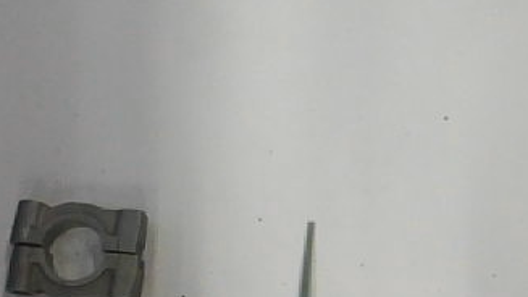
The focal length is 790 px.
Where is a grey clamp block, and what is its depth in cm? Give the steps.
Position in the image: (115, 280)
Edge pixels: (14, 248), (141, 257)
Size in pixels = sqrt((141 - 14)**2 + (257 - 248)**2) = 127 px
Actual size ~ 5.1 cm
Depth = focal length * actual size / size in pixels = 790 * 5.1 / 127 = 31.7 cm
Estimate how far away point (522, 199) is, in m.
0.335
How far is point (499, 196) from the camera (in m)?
0.335
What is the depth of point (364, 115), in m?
0.345
